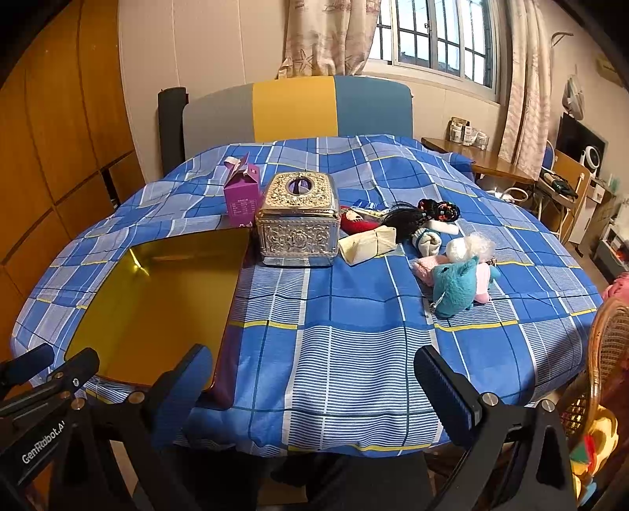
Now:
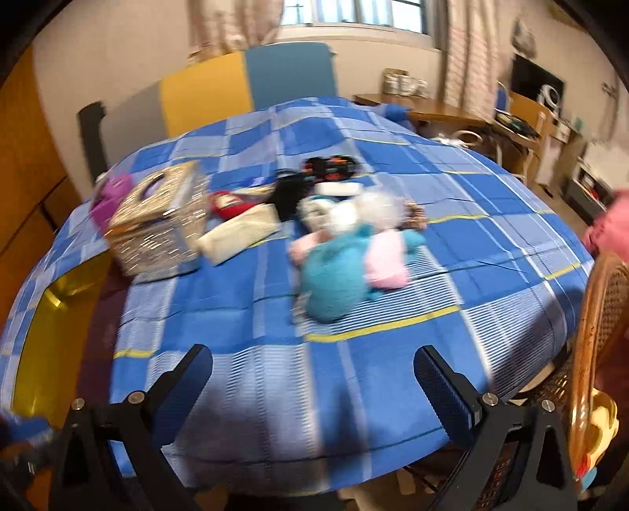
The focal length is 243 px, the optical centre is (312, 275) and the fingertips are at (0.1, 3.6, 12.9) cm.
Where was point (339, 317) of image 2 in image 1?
[450, 316]
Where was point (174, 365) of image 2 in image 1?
[330, 337]
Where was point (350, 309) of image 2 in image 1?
[457, 312]
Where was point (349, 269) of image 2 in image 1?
[471, 282]
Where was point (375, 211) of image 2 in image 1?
[480, 248]
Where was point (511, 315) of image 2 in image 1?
[547, 333]
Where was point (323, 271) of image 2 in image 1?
[458, 281]
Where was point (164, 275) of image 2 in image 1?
[298, 264]
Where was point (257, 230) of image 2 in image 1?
[383, 245]
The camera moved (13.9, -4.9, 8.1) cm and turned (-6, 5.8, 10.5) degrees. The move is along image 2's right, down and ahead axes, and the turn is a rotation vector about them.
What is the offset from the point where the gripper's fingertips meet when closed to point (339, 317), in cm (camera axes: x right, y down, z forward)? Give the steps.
Match in image 1: (450, 316)
Lens distortion: too large to triangulate
Estimated depth ≈ 23.5 cm
Right of the camera = (x - centre x) * depth / focal length = (339 - 312) * 23.5 / 243 = 2.6 cm
Down from the camera = (y - centre y) * depth / focal length = (317 - 275) * 23.5 / 243 = 4.1 cm
Offset = (right, down, depth) - fingertips = (2.6, 4.1, 23.5) - (0.1, 3.6, 12.9) = (2.5, 0.5, 10.6) cm
Would closing now pinch that exact spot? no
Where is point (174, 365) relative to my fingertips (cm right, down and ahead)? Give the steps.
Match in image 1: (330, 337)
Lens distortion: too large to triangulate
Estimated depth ≈ 20.0 cm
Right of the camera ≈ -13.7 cm
Down from the camera ≈ 9.0 cm
Offset = (right, down, depth) - fingertips = (-13.7, 9.0, 20.0) - (0.1, 3.6, 12.9) = (-13.8, 5.4, 7.1) cm
Would closing now pinch that exact spot? no
